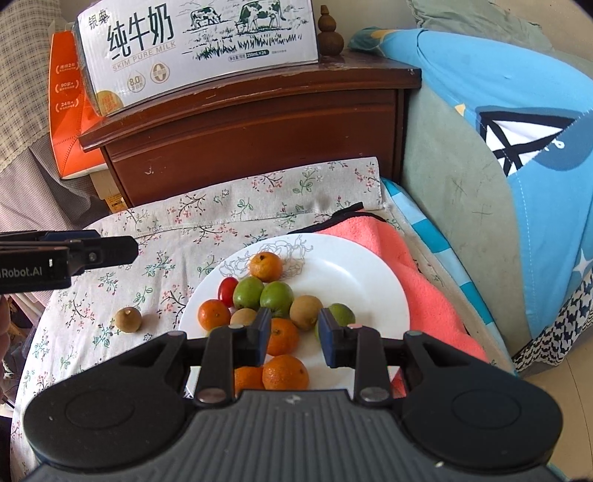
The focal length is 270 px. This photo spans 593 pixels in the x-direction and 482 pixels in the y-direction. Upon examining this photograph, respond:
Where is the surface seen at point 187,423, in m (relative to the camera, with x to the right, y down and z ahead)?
(-0.022, 0.036, 0.046)

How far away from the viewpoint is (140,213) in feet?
1.213

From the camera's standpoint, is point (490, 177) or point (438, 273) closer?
point (490, 177)

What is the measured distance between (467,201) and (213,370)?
0.293 m

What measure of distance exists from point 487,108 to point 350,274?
20.7 cm

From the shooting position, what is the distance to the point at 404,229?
13.05 inches

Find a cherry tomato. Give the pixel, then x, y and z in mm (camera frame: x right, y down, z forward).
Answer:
(227, 290), at (-61, 38, 253)

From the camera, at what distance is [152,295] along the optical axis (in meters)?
0.285

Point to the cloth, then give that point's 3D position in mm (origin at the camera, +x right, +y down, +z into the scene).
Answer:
[162,267], at (-162, 22, 317)

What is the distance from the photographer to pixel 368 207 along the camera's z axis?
1.194 feet

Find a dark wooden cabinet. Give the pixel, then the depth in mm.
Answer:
(259, 130), 342 mm

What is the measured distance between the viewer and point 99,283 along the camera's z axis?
0.310 m

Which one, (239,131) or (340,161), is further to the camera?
(340,161)

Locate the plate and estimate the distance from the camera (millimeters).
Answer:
(356,274), 249 millimeters

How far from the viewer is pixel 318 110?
32.9 cm

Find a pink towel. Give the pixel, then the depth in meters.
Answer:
(393, 256), 0.266 meters

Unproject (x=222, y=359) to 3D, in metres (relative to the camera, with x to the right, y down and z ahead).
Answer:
(-0.020, 0.032, 0.073)

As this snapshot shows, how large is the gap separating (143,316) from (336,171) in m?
0.308

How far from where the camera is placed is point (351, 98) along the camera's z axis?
319mm

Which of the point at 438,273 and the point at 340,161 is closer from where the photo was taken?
the point at 438,273

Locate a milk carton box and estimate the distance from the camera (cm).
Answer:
(200, 48), 29.0 cm

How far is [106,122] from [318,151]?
319 millimetres

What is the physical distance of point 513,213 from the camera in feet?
0.589
